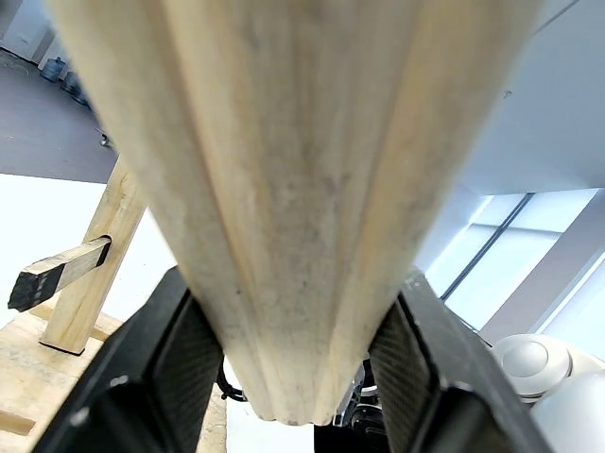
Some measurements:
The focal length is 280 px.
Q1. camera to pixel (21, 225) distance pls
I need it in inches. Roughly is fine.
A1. The camera is 17 in from pixel (21, 225).

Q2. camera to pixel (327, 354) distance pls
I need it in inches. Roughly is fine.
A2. The camera is 3 in from pixel (327, 354).

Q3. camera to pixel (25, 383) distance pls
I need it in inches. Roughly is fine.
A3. The camera is 10 in from pixel (25, 383).

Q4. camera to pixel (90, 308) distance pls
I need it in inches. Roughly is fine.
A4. The camera is 12 in from pixel (90, 308).

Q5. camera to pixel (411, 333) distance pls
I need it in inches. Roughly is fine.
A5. The camera is 2 in from pixel (411, 333).

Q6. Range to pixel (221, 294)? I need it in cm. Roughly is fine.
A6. Around 6 cm.

